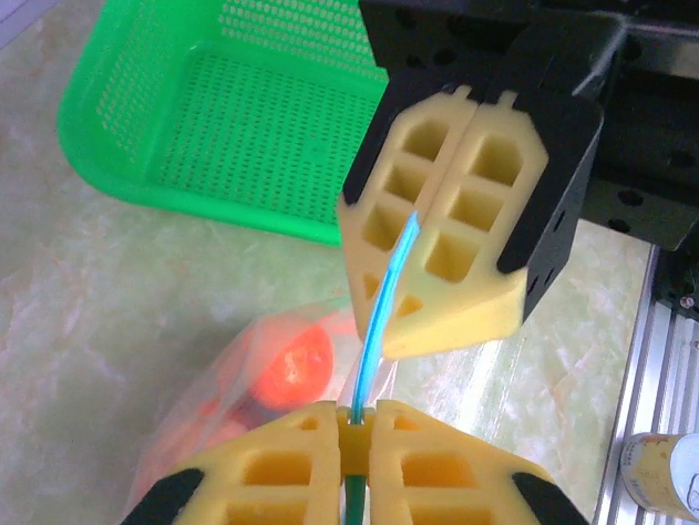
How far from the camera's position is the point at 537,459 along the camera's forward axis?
411mm

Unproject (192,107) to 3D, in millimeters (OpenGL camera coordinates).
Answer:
(-157, 154, -432)

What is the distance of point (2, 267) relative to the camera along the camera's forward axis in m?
0.350

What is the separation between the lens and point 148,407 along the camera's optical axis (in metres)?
0.345

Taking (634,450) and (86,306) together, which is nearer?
(86,306)

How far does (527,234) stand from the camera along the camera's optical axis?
0.091 m

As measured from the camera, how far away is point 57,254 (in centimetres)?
36.3

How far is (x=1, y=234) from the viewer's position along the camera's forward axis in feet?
1.174

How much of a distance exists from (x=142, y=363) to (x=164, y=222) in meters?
0.126

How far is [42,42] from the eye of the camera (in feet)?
1.374

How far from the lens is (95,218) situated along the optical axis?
38.0cm

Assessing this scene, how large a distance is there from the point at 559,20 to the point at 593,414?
450 millimetres

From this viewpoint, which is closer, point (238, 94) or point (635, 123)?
point (635, 123)

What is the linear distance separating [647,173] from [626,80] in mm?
26

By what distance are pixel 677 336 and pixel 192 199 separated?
54.1 cm

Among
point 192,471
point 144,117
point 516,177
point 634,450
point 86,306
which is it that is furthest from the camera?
point 634,450

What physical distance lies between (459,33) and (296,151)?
1.136 ft

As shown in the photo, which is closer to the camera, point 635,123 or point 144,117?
point 635,123

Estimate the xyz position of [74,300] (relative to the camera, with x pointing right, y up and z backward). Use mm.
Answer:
(-226, -31, -356)

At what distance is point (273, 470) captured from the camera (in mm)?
73

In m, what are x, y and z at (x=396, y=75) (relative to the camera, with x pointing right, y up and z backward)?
(0.012, 0.049, -0.113)

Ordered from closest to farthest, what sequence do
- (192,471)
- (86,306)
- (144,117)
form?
(192,471), (86,306), (144,117)

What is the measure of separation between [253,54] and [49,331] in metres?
0.330
